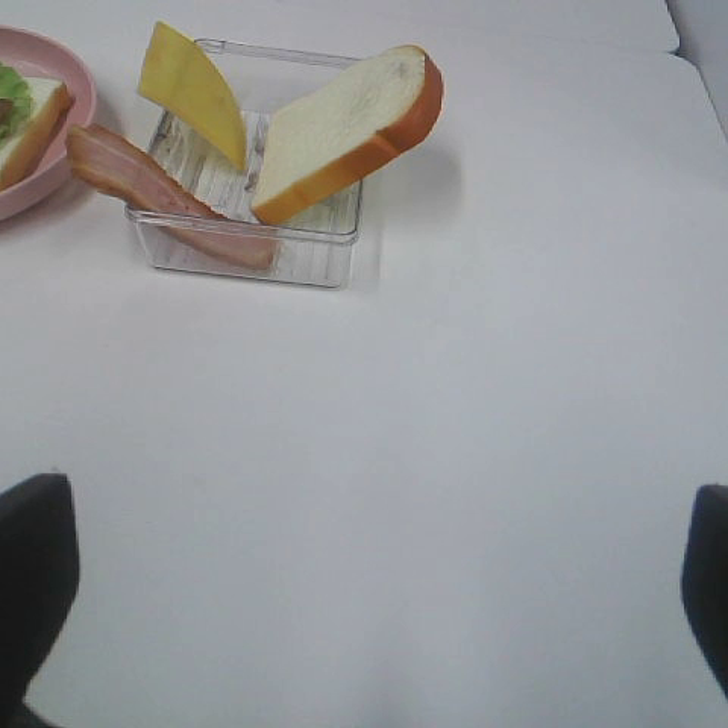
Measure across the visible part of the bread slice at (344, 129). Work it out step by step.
True span ≈ 13.3 cm
Endpoints: (255, 184), (440, 71)
Apparent span = √((440 - 255)² + (184 - 71)²) = 217 px
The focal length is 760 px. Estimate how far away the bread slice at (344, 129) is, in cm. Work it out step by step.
Depth = focal length × true span / apparent span = 760 × 13.3 / 217 = 46.6 cm
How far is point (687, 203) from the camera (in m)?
0.54
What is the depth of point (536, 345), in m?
0.44
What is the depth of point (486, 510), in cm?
37.4
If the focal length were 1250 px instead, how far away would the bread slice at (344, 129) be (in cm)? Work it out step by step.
Depth = focal length × true span / apparent span = 1250 × 13.3 / 217 = 76.6 cm
